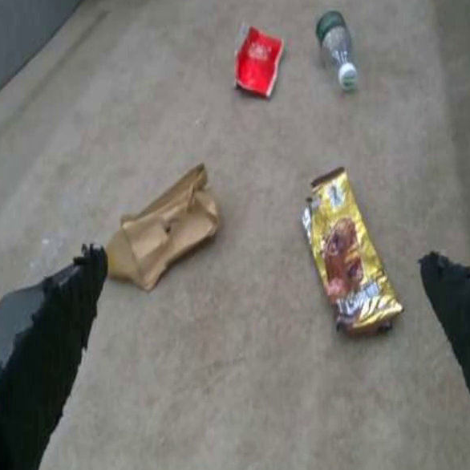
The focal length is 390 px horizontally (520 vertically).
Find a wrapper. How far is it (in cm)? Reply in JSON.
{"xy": [351, 252], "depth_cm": 49.3}
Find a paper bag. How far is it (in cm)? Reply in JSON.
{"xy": [167, 229], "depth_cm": 54.8}
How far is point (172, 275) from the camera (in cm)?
55.1
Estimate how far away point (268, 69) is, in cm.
78.6
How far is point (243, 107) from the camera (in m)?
0.771
